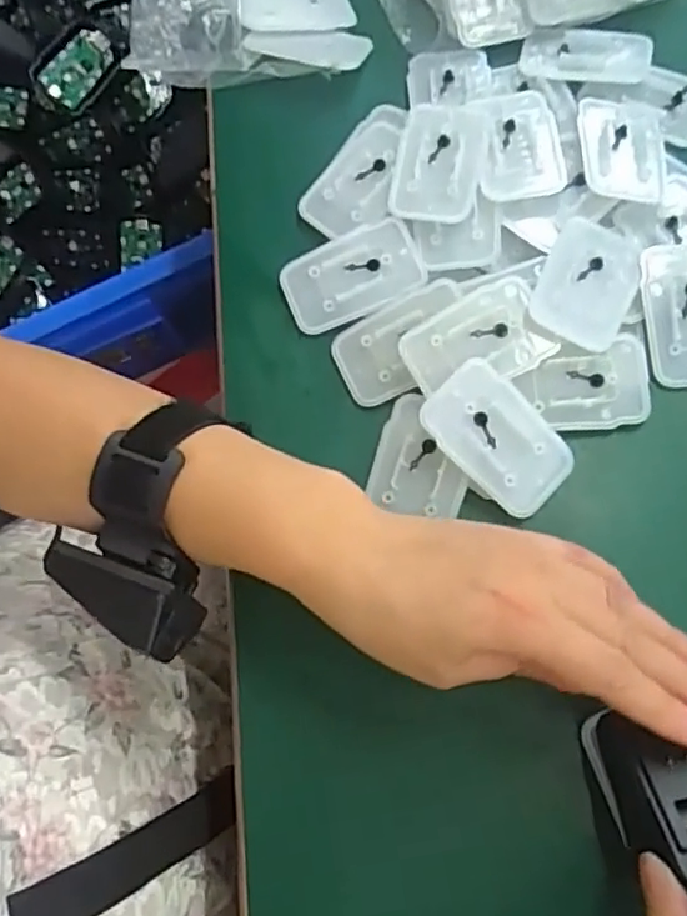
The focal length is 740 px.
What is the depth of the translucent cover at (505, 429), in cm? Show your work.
Endpoints: (443, 382), (550, 498)
Real size ≈ 7.1 cm
Size in the image = √((550 - 443)² + (498 - 382)²) = 158 px
Distance from the camera = focal length · real size / size in the image = 740 · 7.1 / 158 = 33.3 cm
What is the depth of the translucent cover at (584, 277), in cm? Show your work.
Endpoints: (614, 231), (562, 342)
Real size ≈ 5.8 cm
Size in the image = √((614 - 562)² + (342 - 231)²) = 123 px
Distance from the camera = focal length · real size / size in the image = 740 · 5.8 / 123 = 34.9 cm
